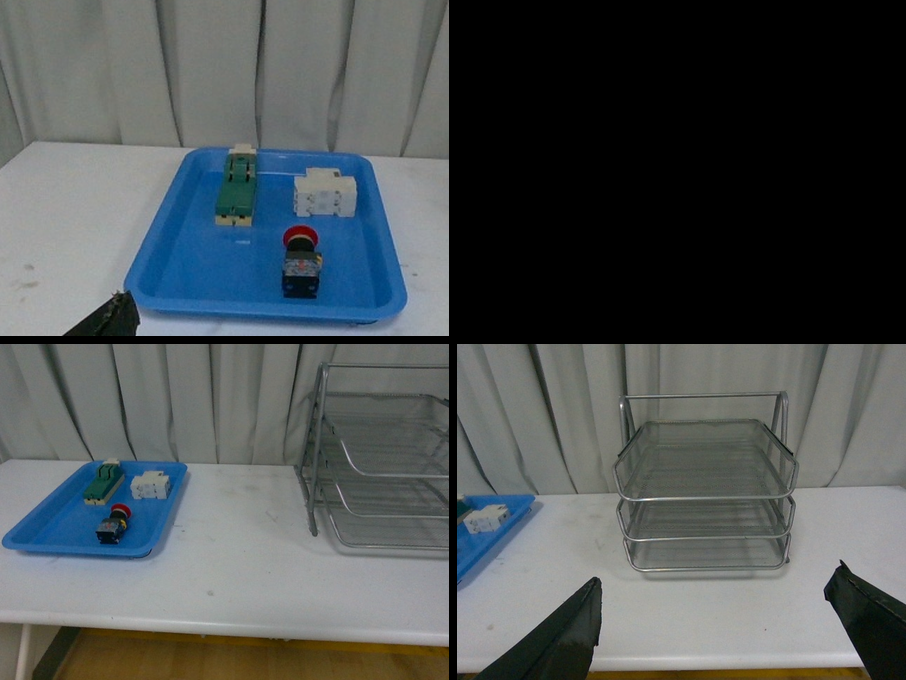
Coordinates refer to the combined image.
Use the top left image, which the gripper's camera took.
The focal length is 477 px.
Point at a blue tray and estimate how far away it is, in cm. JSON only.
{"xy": [178, 265], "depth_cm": 51.9}
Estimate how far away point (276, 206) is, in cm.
62.3
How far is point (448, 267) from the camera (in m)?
0.53
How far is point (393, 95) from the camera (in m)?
0.69
